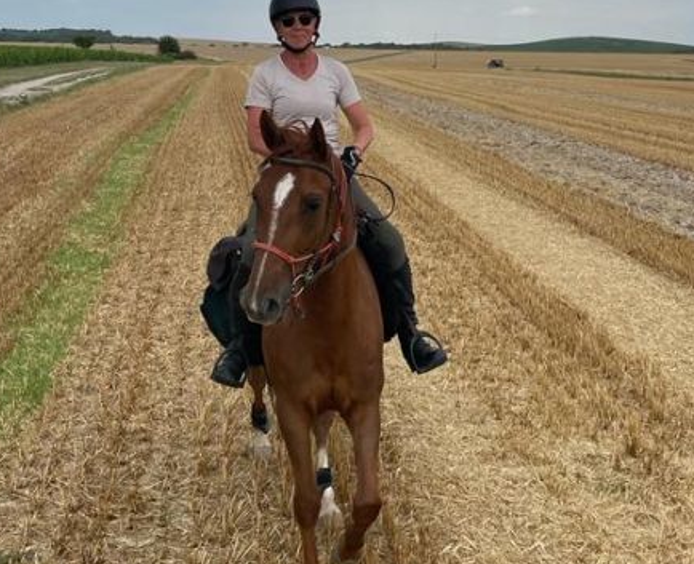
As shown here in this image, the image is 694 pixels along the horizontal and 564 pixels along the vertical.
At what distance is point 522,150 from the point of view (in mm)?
22349

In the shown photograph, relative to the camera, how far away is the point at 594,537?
4987mm

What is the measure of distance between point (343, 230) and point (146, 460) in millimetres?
2938

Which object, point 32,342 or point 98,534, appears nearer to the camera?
point 98,534

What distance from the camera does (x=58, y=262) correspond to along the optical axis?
37.2ft

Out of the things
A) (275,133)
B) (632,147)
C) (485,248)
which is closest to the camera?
(275,133)

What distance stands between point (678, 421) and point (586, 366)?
128cm

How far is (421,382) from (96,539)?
128 inches

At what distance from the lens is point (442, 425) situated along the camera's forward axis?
660cm

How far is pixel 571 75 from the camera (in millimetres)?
73392

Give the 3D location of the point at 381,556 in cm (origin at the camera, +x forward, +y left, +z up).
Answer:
(492, -21, -160)

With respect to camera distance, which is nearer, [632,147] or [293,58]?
[293,58]

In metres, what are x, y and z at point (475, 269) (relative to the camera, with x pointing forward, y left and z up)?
(10.84, -1.70, 0.17)

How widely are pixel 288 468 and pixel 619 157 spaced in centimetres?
1749

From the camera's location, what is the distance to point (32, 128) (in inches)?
1017

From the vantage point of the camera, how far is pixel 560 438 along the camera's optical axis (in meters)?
6.25

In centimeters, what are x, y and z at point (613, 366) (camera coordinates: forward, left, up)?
(751, -245, -78)

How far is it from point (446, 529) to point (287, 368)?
1.69m

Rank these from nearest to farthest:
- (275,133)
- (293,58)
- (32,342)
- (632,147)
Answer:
1. (275,133)
2. (293,58)
3. (32,342)
4. (632,147)

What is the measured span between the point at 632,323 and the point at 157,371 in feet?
16.2

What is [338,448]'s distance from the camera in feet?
20.5

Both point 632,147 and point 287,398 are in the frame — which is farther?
point 632,147

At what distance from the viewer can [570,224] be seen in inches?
536
